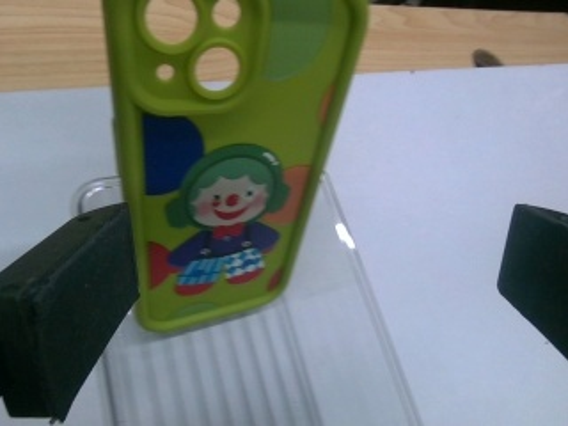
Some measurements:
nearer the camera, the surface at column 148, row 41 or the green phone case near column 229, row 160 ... the surface at column 148, row 41
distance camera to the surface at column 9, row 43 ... 230mm
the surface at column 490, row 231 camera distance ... 301mm
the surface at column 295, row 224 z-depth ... 168mm
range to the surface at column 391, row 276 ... 253mm
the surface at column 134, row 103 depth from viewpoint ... 103mm
